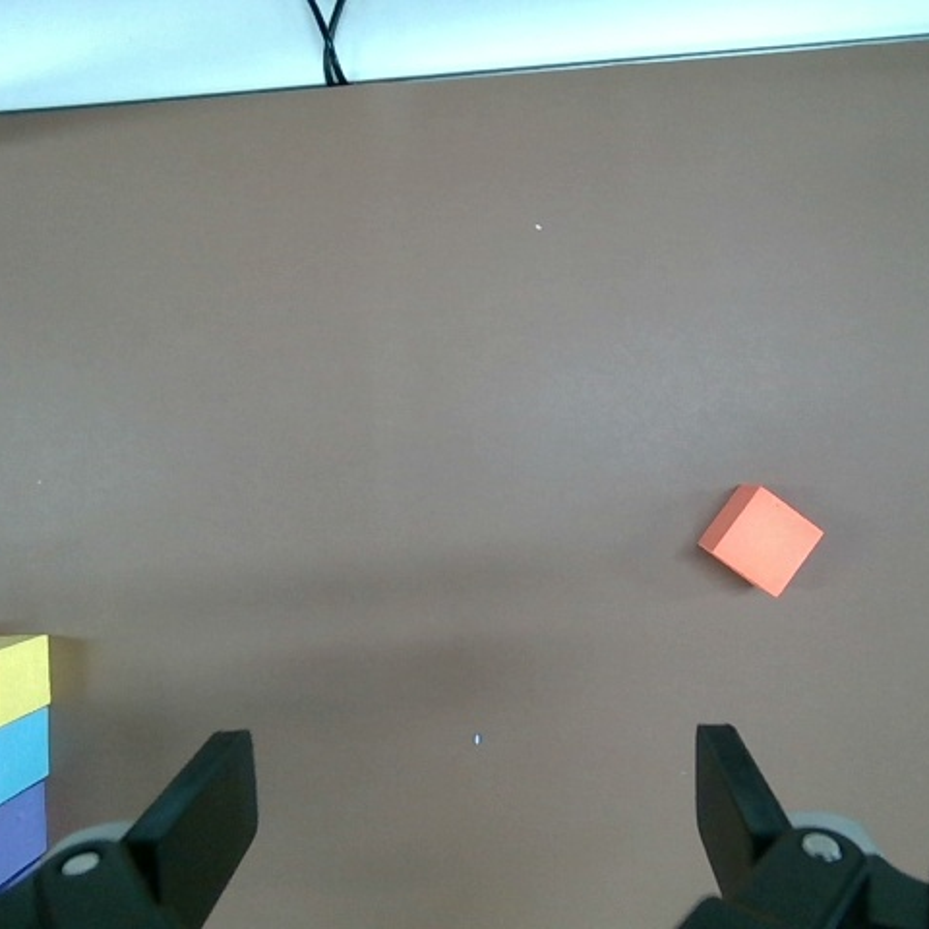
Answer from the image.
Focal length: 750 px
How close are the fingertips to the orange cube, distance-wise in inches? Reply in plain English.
The separation between the fingertips and the orange cube measures 17 inches.
